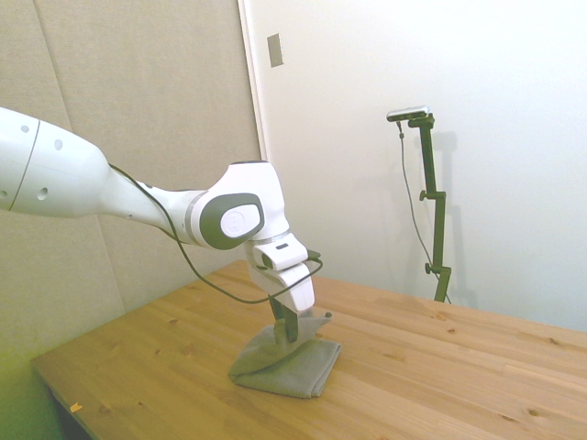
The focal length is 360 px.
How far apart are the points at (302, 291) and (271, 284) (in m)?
0.089
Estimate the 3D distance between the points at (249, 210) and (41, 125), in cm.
27.8
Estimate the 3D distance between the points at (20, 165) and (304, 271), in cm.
39.5
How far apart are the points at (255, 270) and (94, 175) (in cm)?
36.4
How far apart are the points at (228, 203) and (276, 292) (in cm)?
20.3
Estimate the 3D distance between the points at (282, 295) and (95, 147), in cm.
36.3
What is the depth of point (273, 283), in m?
0.649
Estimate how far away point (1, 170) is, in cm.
36.4
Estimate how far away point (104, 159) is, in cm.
45.0
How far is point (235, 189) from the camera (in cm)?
56.4
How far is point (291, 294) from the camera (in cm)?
58.4
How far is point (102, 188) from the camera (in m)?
0.449
